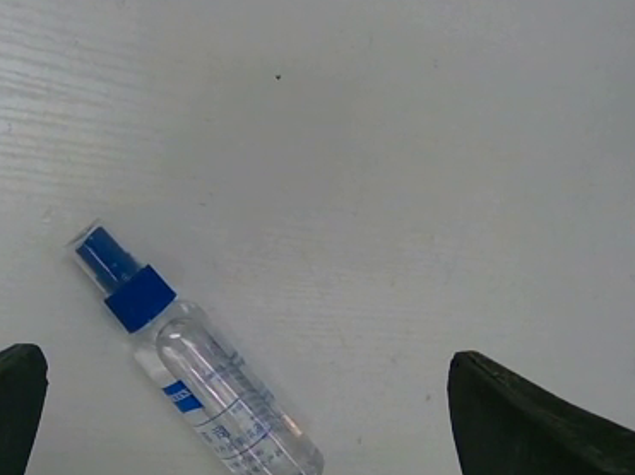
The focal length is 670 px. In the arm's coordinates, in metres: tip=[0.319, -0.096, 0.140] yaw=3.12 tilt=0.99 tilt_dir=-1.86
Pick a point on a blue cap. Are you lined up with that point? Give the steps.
Blue cap: at (134, 287)
Spot straight below the gripper: (150, 345)
Offset right in the picture ≈ -0.006 m
Offset up in the picture ≈ 0.021 m
Picture right, in the arm's axes = (cos(yaw), sin(yaw)) = (cos(3.12), sin(3.12)) = (-1.000, 0.022)
Picture up, in the arm's axes = (-sin(yaw), cos(yaw)) = (-0.022, -1.000)
Move = offset right * picture right + offset up * picture up = -0.006 * (-1.000, 0.022) + 0.021 * (-0.022, -1.000) = (0.006, -0.021) m
Target = tip + move = (0.319, -0.096) + (0.006, -0.021) = (0.325, -0.117) m
Distance to move = sqrt(0.006^2 + (-0.021)^2) = 0.022 m
Lined up (within 0.02 m)? 0.022 >= 0.02, so no
